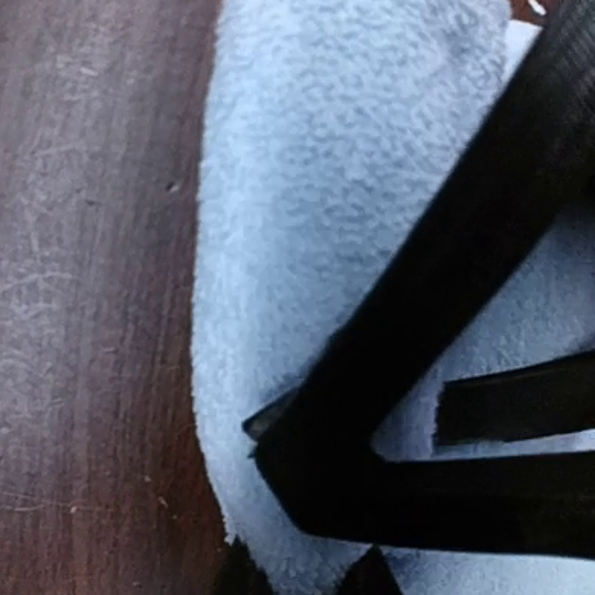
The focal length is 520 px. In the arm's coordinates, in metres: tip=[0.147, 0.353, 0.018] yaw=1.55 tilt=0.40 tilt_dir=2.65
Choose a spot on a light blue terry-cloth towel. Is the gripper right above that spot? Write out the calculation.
Light blue terry-cloth towel: at (362, 54)
Spot straight below the gripper: (297, 521)
Gap right in the picture: about 0.003 m
Gap up in the picture: about 0.083 m
Picture right, in the arm's axes = (cos(yaw), sin(yaw)) = (cos(1.55), sin(1.55)) = (0.021, 1.000)
Picture up, in the arm's axes = (-sin(yaw), cos(yaw)) = (-1.000, 0.021)
Move = gap right * picture right + gap up * picture up = 0.003 * (0.021, 1.000) + 0.083 * (-1.000, 0.021) = (-0.083, 0.005) m
Target = tip + move = (0.147, 0.353) + (-0.083, 0.005) = (0.064, 0.358) m
Distance to move = sqrt((-0.083)^2 + 0.005^2) = 0.083 m
Lined up (within 0.02 m)? 0.083 >= 0.02, so no
